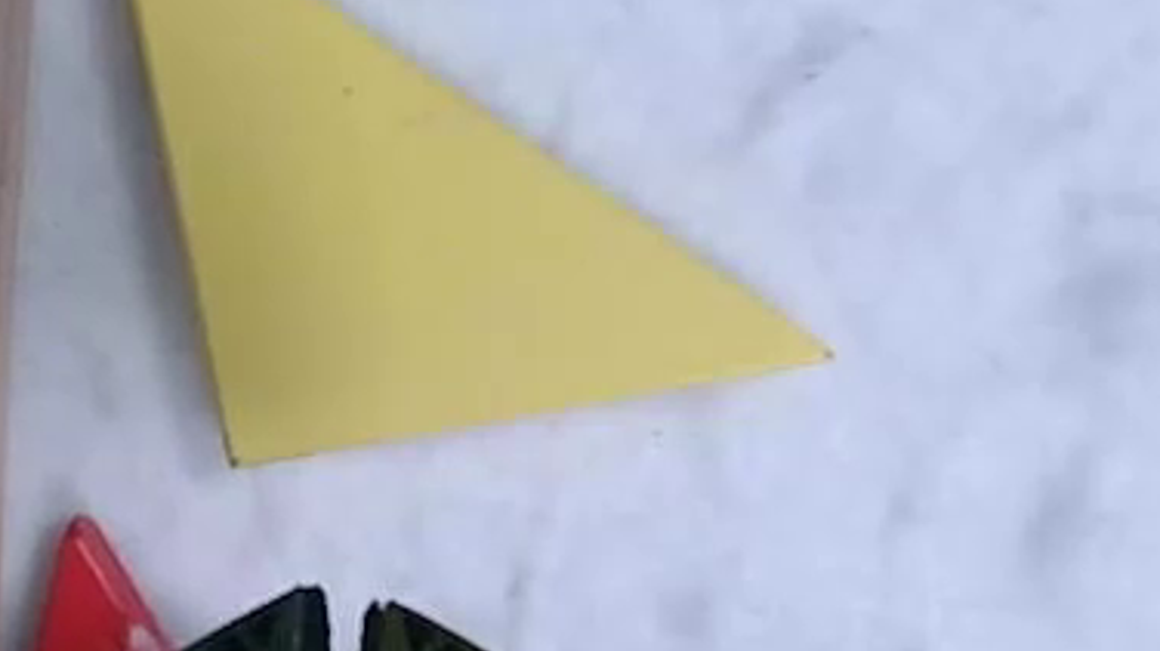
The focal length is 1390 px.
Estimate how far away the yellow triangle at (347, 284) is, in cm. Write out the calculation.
Actual span ≈ 4.9 cm
Endpoints: (229, 458), (473, 101)
Span in the image = sqrt((473 - 229)^2 + (458 - 101)^2) = 432 px
Depth = focal length * actual span / span in the image = 1390 * 4.9 / 432 = 15.8 cm
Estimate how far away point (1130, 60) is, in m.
0.160
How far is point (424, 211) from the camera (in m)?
0.156
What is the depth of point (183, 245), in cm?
15.8
